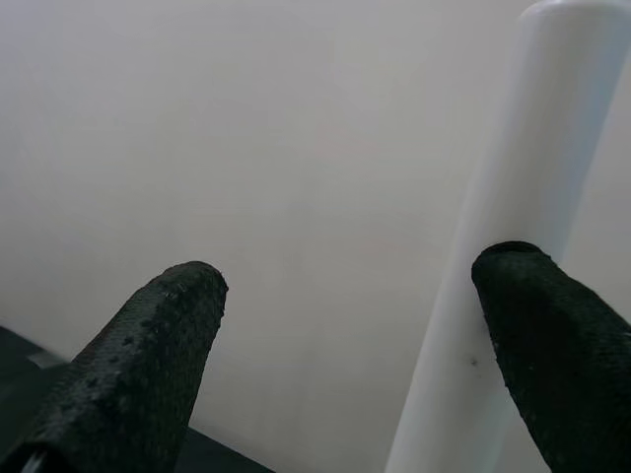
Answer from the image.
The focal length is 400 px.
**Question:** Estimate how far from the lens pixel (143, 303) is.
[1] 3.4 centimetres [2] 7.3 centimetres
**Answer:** 2

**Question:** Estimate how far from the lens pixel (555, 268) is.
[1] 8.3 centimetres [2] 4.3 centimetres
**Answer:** 1

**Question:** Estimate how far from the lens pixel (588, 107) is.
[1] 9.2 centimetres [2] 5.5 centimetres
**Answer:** 1

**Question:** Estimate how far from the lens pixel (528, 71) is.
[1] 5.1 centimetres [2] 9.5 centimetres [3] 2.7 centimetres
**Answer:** 2

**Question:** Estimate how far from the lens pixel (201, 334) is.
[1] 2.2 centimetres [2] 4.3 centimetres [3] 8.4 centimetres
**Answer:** 3

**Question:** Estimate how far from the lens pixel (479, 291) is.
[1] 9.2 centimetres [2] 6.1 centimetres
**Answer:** 1

